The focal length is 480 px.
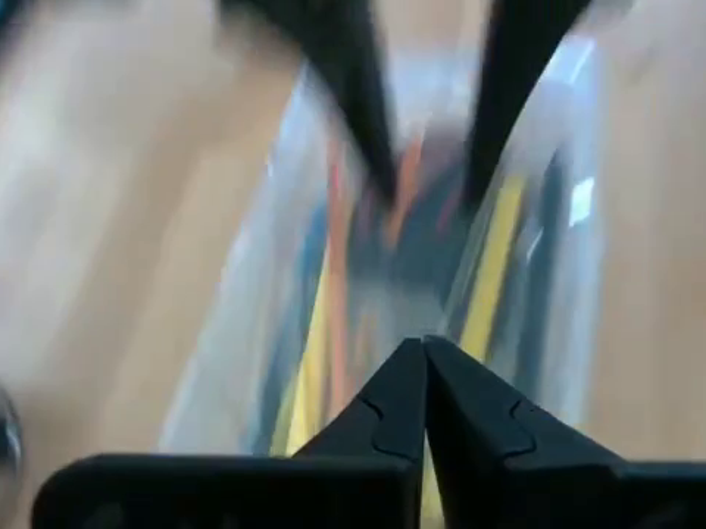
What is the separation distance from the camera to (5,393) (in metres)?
0.26

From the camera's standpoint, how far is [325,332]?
22.2cm

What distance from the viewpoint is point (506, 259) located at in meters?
0.21

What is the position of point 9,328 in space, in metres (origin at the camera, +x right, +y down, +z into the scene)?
(-0.198, 0.037, 0.278)

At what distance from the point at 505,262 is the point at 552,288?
2.3 cm

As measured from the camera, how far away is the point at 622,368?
0.18 m

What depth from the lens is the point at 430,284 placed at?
0.21 meters

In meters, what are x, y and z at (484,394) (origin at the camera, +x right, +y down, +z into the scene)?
(0.020, 0.020, 0.072)

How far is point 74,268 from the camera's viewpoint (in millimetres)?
285

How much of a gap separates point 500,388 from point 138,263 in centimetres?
24.6

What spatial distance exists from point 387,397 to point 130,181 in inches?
11.22

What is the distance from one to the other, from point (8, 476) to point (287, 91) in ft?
0.82

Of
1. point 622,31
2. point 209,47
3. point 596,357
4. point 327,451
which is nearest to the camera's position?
point 327,451

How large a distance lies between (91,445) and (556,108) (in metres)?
0.28

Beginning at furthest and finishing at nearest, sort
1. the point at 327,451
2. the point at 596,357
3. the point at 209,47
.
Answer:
the point at 209,47 → the point at 596,357 → the point at 327,451

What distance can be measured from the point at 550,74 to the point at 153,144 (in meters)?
0.24

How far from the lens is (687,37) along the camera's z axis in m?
0.23

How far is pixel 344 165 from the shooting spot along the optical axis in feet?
0.86

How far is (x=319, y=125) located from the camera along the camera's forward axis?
0.918 feet

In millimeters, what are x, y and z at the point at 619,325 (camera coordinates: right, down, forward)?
(107, 24, 186)

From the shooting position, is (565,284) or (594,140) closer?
(565,284)

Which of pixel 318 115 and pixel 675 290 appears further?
pixel 318 115

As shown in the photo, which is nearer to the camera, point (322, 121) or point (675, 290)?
point (675, 290)
